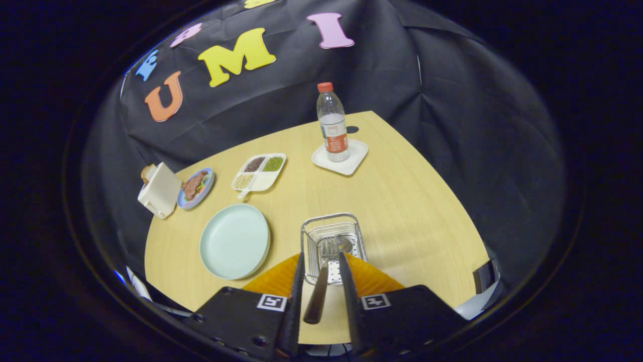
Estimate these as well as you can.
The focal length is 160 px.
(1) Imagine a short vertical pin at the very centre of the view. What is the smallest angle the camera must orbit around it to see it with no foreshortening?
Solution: approx. 46 degrees
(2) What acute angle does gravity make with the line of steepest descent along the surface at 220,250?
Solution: approx. 85 degrees
